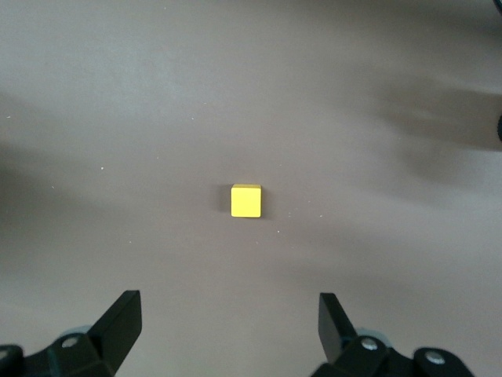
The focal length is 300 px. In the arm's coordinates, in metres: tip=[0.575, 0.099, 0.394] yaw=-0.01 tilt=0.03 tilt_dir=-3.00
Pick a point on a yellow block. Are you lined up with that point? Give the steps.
Yellow block: pixel (246, 195)
Where the gripper would land: (250, 199)
Gap right in the picture ≈ -0.006 m
Gap up in the picture ≈ 0.006 m
Picture right, in the arm's axes = (cos(yaw), sin(yaw)) = (cos(-0.01), sin(-0.01)) = (1.000, -0.010)
Picture up, in the arm's axes = (-sin(yaw), cos(yaw)) = (0.010, 1.000)
Move = gap right × picture right + gap up × picture up = -0.006 × (1.000, -0.010) + 0.006 × (0.010, 1.000) = (-0.006, 0.006) m
New position = tip + move = (0.575, 0.099) + (-0.006, 0.006) = (0.569, 0.105) m
Length of the move = √((-0.006)² + 0.006²) = 0.008 m
Lined up (within 0.02 m)? 0.008 < 0.02, so yes
